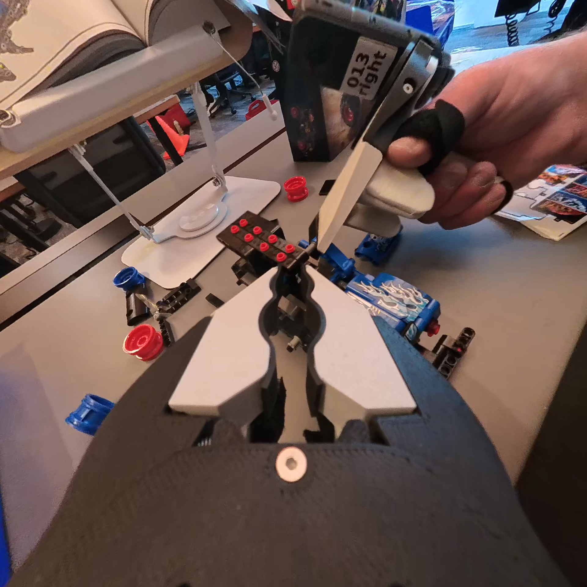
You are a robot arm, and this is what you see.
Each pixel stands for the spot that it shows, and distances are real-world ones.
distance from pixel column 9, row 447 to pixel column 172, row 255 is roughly 9.4 inches
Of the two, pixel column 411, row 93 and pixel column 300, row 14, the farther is pixel column 300, row 14.
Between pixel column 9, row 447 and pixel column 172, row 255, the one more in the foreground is pixel column 9, row 447.
